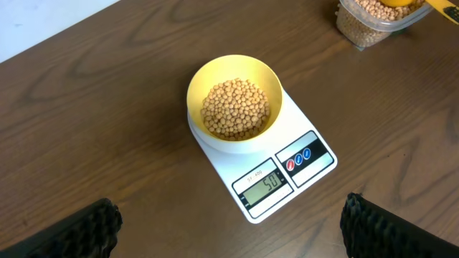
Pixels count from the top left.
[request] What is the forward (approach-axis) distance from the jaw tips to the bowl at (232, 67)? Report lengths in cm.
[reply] 25.6 centimeters
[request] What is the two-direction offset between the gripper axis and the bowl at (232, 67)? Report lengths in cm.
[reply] Right: 0.1 centimeters, up: 0.8 centimeters
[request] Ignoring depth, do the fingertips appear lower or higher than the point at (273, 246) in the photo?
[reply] Higher
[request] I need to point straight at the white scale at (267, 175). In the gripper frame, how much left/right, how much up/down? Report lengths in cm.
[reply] Right: 4.9 centimeters, down: 12.6 centimeters
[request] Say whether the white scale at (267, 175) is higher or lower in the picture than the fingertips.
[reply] Higher
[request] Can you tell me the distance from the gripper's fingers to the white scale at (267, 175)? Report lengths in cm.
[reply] 23.2 centimeters
